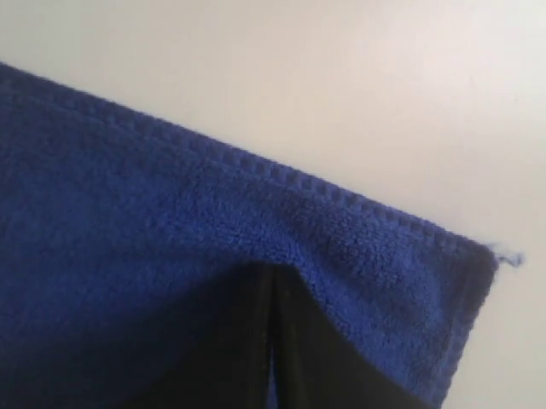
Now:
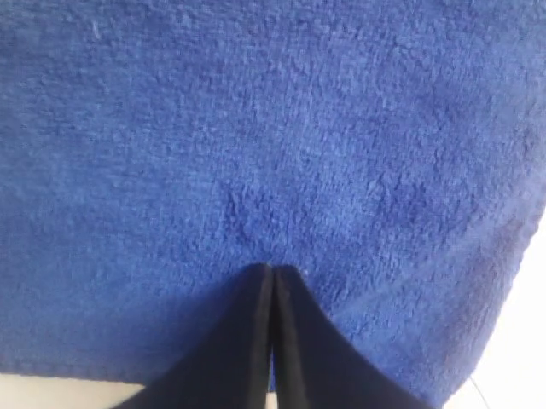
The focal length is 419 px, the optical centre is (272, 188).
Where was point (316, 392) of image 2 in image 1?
on the gripper
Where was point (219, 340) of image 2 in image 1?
on the gripper
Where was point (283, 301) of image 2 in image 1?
on the gripper
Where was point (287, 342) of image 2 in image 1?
on the gripper
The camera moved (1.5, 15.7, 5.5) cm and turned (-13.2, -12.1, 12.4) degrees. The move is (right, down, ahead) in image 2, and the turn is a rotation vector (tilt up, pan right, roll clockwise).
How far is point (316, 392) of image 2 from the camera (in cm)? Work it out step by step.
Match in image 1: it moves with the camera, so can't triangulate
Depth by eye ≈ 6.2 cm
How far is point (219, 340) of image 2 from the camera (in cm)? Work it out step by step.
Match in image 1: it moves with the camera, so can't triangulate
Depth by eye ≈ 7.8 cm
